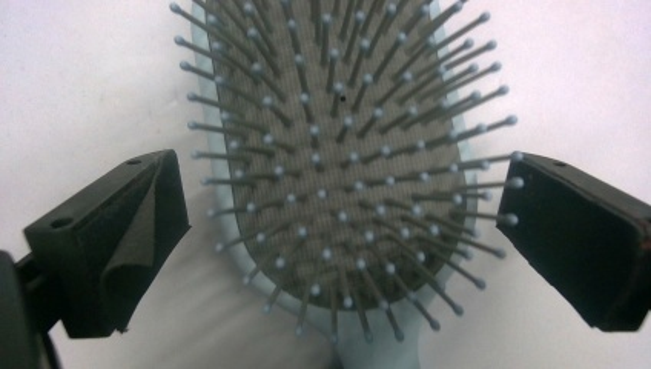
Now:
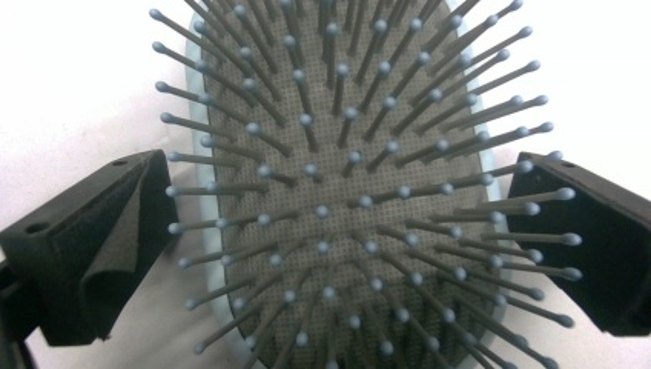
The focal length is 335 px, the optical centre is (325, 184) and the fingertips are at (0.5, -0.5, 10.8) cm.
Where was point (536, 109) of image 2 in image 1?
[501, 100]
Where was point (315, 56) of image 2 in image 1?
[310, 39]
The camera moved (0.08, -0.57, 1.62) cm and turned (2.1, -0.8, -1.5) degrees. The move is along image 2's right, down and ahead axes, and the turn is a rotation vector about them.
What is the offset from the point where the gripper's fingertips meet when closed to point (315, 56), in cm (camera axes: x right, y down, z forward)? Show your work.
In image 1: (310, 39)
Lens distortion: small
With the camera's turn undone = (310, 39) rotated by (-2.1, 0.8, 1.5) degrees = (318, 53)
Shift in x = 318 - 315 = 3 px, too small to triangulate
Depth ≈ 9.6 cm
Right of the camera = (x - centre x) · depth / focal length = (315 - 325) · 9.6 / 335 = -0.3 cm
Down from the camera = (y - centre y) · depth / focal length = (56 - 184) · 9.6 / 335 = -3.7 cm
From the fingertips = (right, down, depth) - fingertips = (-0.3, -3.7, 9.6) - (0.5, -0.5, 10.8) = (-0.8, -3.2, -1.2) cm
Between the fingers? no
